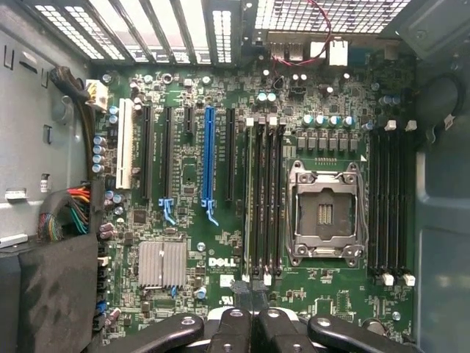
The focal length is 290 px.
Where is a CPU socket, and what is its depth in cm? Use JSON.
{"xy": [322, 209], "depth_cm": 28.7}
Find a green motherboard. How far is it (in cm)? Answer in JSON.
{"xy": [169, 233], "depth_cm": 28.7}
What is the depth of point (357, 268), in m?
0.288
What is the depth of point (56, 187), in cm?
24.2
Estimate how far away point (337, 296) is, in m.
0.287
